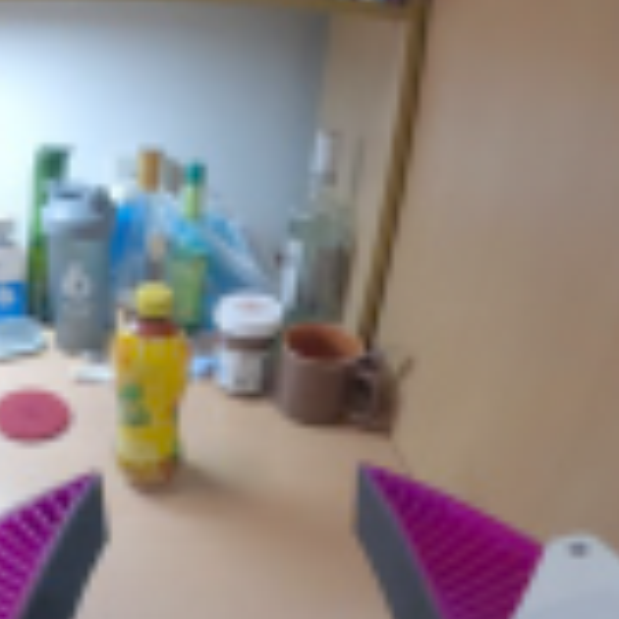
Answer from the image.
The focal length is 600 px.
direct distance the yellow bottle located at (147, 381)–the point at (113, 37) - 24.0 in
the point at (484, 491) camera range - 21.3 in
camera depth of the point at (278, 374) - 28.6 in
